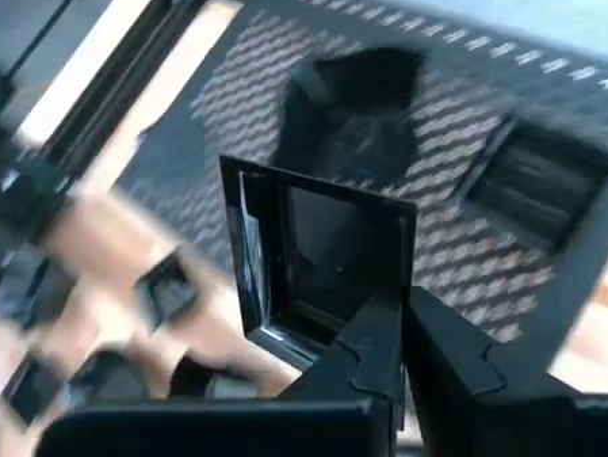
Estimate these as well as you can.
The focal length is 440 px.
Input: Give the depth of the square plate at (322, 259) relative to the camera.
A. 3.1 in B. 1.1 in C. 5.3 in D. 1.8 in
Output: C.
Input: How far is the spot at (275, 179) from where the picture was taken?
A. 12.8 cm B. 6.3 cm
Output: A.
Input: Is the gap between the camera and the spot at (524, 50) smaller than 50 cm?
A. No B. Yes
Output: B.
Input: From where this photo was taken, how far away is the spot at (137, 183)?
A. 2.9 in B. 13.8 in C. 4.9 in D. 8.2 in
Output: B.
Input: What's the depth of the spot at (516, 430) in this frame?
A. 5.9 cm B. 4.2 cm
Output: B.
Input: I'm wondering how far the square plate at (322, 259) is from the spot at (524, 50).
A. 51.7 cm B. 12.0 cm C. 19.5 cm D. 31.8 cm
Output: C.
